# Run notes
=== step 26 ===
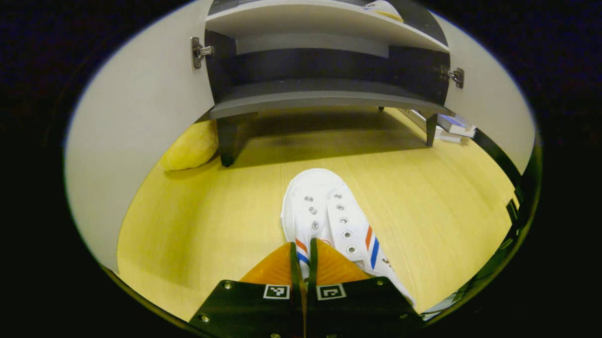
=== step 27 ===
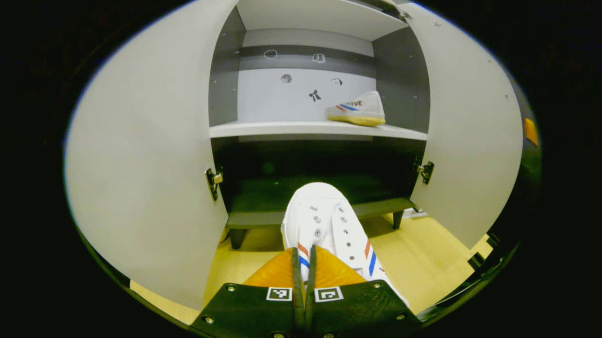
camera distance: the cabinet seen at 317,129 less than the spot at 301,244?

no

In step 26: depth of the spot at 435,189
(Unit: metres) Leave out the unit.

0.206

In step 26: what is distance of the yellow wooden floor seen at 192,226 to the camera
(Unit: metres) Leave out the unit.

0.181

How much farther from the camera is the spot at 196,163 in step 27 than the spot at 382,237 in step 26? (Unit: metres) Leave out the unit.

0.041

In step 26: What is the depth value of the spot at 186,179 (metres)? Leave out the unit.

0.253

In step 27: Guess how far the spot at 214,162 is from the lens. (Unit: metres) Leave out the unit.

0.268

